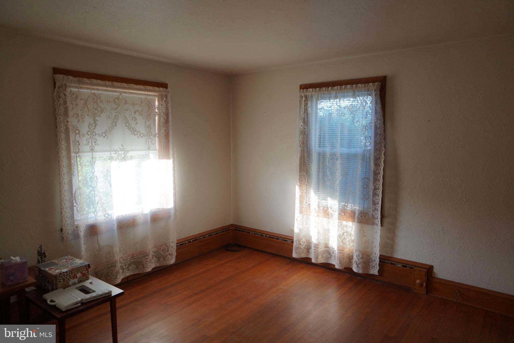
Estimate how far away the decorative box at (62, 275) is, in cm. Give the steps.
Opposite edges: (36, 280), (89, 264)
True size ≈ 43.4 cm
Size in the image = √((89 - 36)² + (280 - 264)²) = 55 px
Focal length ≈ 340 px
Distance = focal length · true size / size in the image = 340 · 43.4 / 55 = 268.3 cm
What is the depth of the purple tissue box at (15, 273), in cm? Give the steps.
Opposite edges: (12, 257), (12, 285)
True size ≈ 18.0 cm
Size in the image = 285 - 257 = 28 px
Distance = focal length · true size / size in the image = 340 · 18.0 / 28 = 218.6 cm
